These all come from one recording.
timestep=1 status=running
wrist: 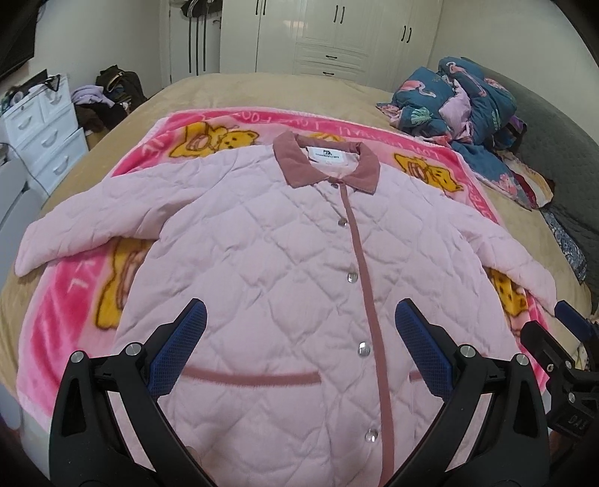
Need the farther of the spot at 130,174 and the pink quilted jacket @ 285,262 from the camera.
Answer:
spot at 130,174
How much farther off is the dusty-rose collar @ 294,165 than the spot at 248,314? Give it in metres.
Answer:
0.189
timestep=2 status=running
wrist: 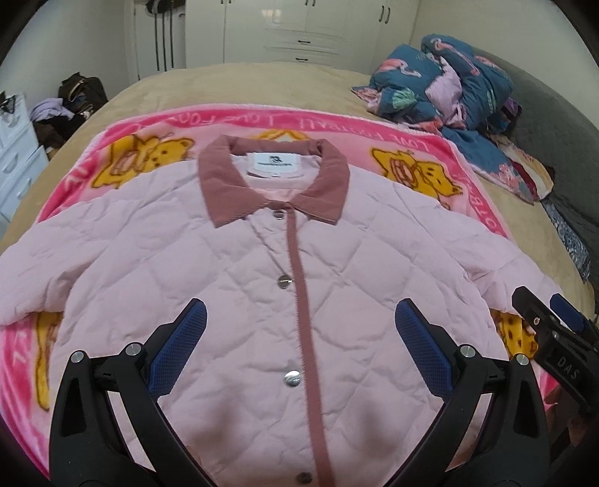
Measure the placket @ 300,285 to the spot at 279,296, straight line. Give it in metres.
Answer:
0.025
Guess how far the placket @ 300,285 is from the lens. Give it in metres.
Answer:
0.237
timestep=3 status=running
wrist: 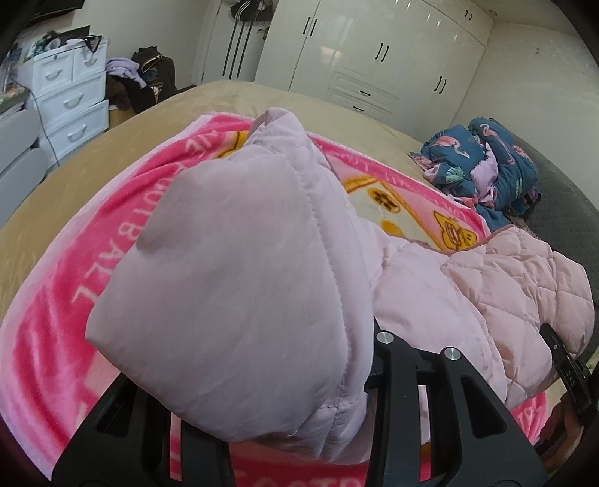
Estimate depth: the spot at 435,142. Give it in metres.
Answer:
0.998
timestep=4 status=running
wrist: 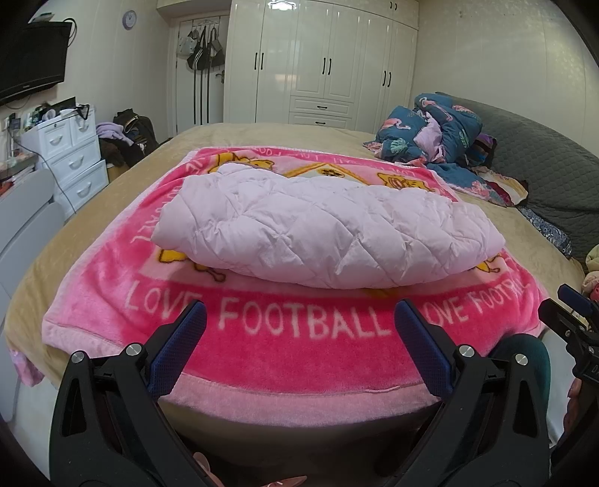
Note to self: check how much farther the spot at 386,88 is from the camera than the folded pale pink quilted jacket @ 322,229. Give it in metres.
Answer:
2.110
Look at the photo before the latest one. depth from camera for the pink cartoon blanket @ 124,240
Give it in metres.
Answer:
0.244
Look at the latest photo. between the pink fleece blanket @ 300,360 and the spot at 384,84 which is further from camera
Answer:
spot at 384,84
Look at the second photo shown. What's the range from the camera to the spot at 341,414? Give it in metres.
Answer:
0.155
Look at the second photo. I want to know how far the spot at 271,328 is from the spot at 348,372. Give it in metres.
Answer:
0.083
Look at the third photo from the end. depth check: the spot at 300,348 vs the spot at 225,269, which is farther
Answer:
spot at 225,269
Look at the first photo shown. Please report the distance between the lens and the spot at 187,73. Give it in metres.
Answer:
2.298
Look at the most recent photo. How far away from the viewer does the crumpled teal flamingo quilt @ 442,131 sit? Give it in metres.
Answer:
1.060
